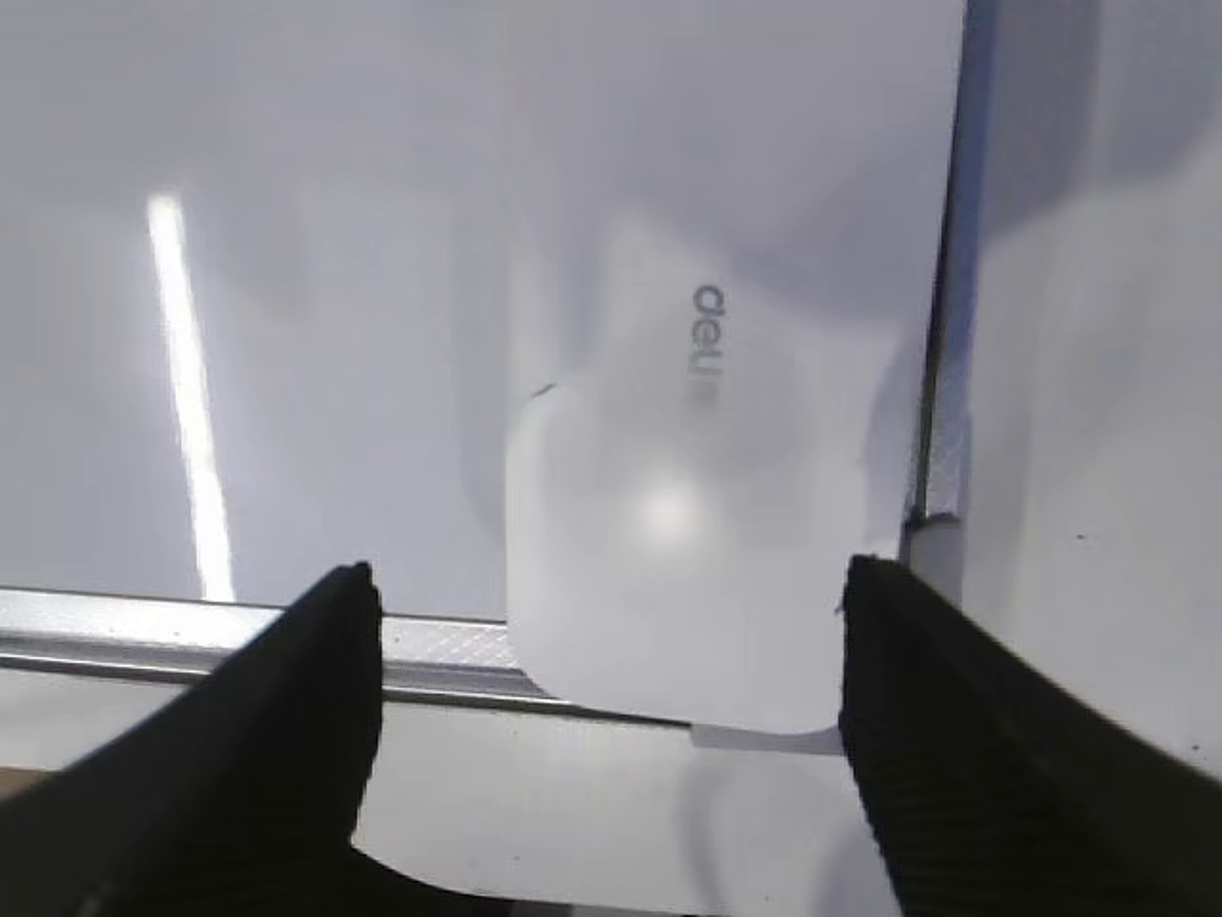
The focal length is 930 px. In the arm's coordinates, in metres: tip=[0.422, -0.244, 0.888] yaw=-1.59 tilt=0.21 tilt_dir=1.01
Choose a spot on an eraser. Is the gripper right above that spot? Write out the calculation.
Eraser: pixel (695, 495)
Going straight down, the gripper lands at: (636, 525)
Offset right in the picture: about 0.009 m
Offset up in the picture: about 0.006 m
Picture right, in the arm's axes = (cos(yaw), sin(yaw)) = (cos(-1.59), sin(-1.59)) = (-0.019, -1.000)
Picture up, in the arm's axes = (-sin(yaw), cos(yaw)) = (1.000, -0.019)
Move = offset right * picture right + offset up * picture up = 0.009 * (-0.019, -1.000) + 0.006 * (1.000, -0.019) = (0.006, -0.009) m
Target = tip + move = (0.422, -0.244) + (0.006, -0.009) = (0.428, -0.253) m
Distance to move = sqrt(0.006^2 + (-0.009)^2) = 0.011 m
Lined up (within 0.02 m)? 0.011 < 0.02, so yes
